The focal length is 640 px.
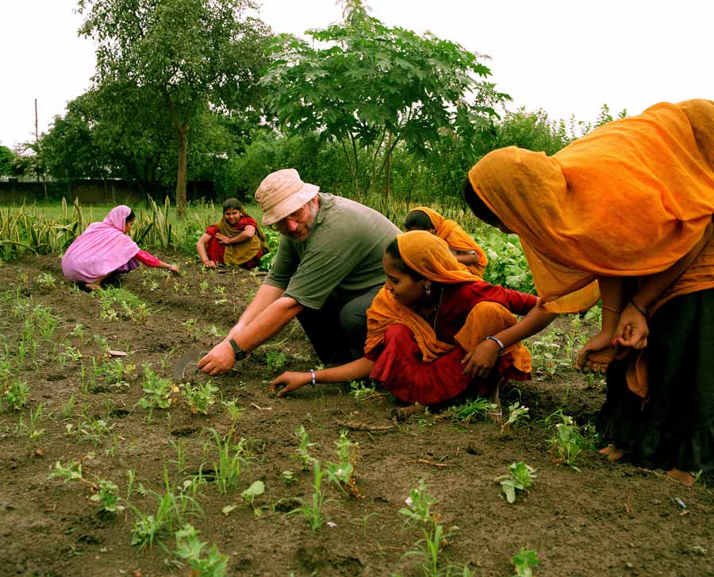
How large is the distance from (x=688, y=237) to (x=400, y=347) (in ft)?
4.40

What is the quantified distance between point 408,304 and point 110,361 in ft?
6.03

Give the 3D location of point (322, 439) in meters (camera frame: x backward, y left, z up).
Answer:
(-2.66, 0.14, -0.63)

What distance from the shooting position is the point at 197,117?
21.1 metres

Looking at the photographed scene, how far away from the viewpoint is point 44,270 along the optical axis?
25.5 ft

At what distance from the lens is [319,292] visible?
130 inches

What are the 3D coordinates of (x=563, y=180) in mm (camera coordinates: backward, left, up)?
(-2174, -707, 369)

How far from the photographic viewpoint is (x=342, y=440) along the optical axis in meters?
2.29

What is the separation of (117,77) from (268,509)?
1871 centimetres

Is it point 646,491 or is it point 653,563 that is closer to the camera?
point 653,563

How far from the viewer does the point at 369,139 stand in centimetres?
809

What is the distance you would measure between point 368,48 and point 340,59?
1.17 feet

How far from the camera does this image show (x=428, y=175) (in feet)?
33.0

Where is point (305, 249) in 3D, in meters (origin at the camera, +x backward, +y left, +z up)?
(-3.45, 0.28, 0.21)

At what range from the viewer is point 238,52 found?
18438 millimetres

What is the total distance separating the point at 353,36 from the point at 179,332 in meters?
4.63

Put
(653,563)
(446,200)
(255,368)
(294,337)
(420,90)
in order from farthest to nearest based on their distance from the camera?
(446,200), (420,90), (294,337), (255,368), (653,563)

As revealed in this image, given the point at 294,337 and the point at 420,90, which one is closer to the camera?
the point at 294,337

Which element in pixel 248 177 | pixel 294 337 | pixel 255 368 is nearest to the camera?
pixel 255 368

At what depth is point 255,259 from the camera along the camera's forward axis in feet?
25.1

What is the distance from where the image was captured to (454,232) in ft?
15.6

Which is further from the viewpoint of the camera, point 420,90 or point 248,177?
point 248,177

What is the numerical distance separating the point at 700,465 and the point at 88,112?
29706 millimetres
